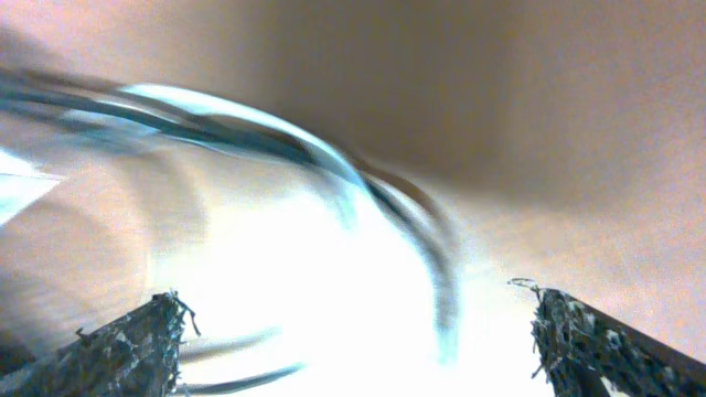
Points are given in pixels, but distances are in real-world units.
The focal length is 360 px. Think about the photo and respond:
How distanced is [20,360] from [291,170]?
0.18 m

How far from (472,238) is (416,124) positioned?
2.00 inches

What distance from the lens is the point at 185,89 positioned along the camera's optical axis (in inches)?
5.70

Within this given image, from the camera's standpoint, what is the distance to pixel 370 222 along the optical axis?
14.7 centimetres

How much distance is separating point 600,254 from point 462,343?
0.215 feet

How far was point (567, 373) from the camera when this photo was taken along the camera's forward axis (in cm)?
8.3

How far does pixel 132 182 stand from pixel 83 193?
0.085ft

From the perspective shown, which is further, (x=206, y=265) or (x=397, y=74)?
(x=206, y=265)

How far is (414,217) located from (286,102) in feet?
0.23

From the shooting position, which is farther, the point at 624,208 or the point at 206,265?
the point at 206,265

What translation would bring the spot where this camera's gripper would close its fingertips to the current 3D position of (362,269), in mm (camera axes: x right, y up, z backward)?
(6, 4, -57)

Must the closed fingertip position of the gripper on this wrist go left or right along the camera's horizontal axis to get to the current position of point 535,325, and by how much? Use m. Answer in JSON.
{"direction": "right", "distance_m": 0.051}

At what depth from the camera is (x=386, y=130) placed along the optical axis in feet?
0.46

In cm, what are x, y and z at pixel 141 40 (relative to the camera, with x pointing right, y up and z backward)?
(-8.4, 6.3, -14.3)

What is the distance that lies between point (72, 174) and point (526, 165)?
7.60 inches

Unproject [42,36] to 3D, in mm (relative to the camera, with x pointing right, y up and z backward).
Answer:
(-128, 66, -147)

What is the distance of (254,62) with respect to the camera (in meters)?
0.14

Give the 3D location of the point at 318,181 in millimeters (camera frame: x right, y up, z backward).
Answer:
(-13, 6, -146)

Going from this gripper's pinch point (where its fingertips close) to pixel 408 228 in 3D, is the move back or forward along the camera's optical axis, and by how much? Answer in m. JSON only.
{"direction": "forward", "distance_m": 0.051}

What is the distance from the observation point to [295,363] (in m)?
0.17

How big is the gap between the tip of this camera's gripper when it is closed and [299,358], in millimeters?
83

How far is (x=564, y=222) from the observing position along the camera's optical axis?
0.14 metres

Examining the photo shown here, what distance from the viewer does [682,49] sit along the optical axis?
0.12 metres

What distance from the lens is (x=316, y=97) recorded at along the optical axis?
0.457 ft
